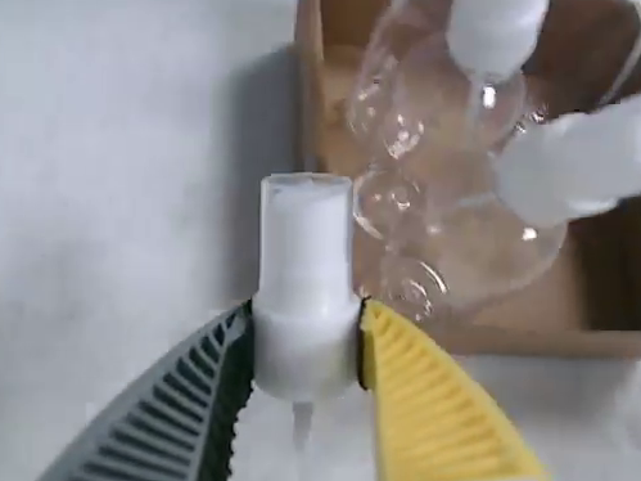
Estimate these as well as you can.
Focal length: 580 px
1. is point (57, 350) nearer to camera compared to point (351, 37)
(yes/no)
yes
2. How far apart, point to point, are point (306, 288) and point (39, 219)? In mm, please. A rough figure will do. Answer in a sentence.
The 3D distance between point (306, 288) and point (39, 219) comes to 149 millimeters.
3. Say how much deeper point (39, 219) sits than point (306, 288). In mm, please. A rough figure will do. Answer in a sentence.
The depth of point (39, 219) minus the depth of point (306, 288) comes out to 103 millimeters.
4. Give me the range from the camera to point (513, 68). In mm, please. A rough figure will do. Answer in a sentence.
From where the picture was taken, point (513, 68) is about 159 millimeters away.
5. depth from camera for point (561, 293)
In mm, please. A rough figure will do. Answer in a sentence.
Relative to the camera, point (561, 293) sits at a depth of 259 millimeters.
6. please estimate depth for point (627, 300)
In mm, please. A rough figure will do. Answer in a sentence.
Point (627, 300) appears at a camera distance of 259 millimeters.
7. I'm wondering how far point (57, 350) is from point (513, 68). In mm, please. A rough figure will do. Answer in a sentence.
The vector from point (513, 68) to point (57, 350) has a length of 178 millimeters.
